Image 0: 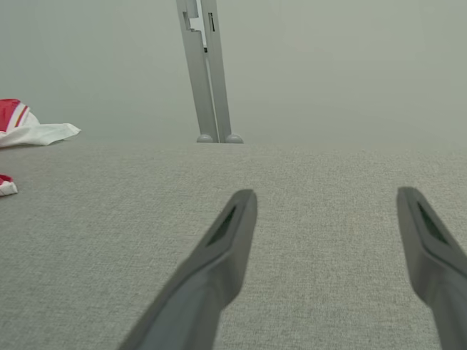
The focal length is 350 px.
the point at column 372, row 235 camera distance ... 28.4 cm
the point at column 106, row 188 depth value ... 39.8 cm
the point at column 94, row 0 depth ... 77.4 cm
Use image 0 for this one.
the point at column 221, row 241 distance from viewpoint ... 9.0 cm
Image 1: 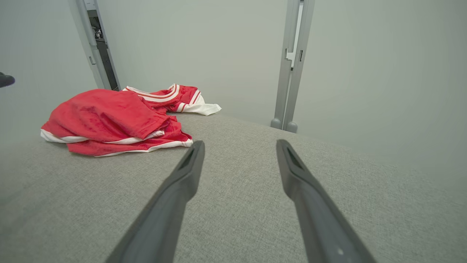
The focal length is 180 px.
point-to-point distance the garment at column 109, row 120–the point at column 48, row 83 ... 82.6 cm
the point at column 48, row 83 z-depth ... 80.4 cm
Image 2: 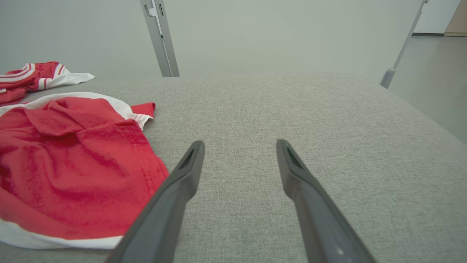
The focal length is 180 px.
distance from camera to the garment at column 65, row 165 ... 20.0 cm
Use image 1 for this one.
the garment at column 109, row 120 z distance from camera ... 32.3 cm
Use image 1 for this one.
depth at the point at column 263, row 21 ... 60.5 cm
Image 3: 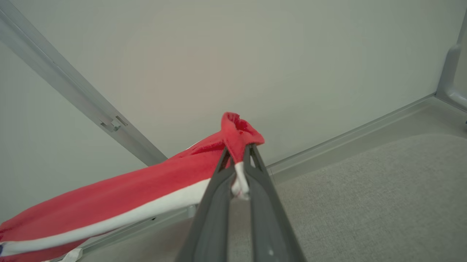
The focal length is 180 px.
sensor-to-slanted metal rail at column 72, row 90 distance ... 41.8 cm
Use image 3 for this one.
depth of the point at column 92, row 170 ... 56.1 cm
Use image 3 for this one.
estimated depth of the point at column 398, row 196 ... 23.5 cm
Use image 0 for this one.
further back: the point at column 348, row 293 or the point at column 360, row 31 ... the point at column 360, row 31
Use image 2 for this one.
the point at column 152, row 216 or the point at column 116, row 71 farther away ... the point at column 116, row 71
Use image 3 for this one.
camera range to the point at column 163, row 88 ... 44.3 cm
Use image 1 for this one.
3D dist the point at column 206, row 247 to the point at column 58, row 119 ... 35.9 cm
